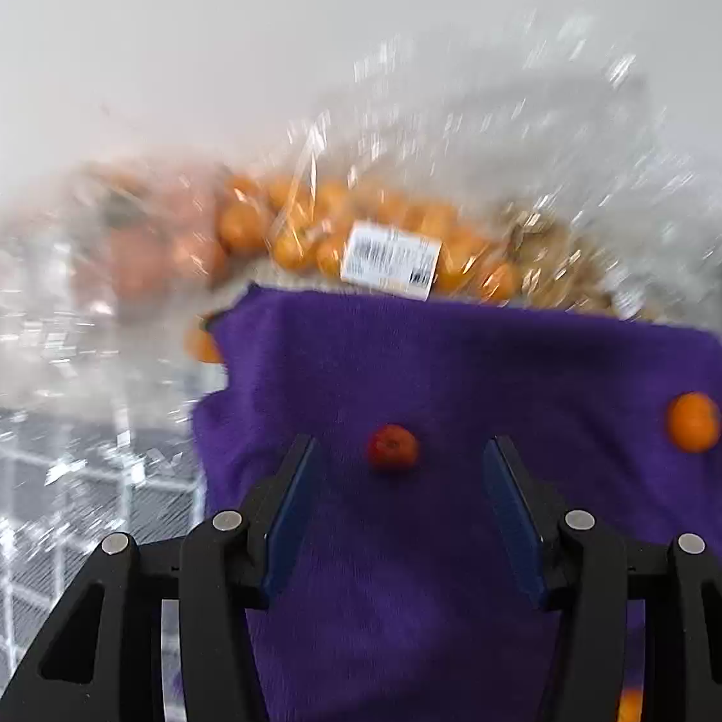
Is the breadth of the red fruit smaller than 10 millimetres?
no
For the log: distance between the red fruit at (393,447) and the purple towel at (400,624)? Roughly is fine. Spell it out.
eighty-one millimetres
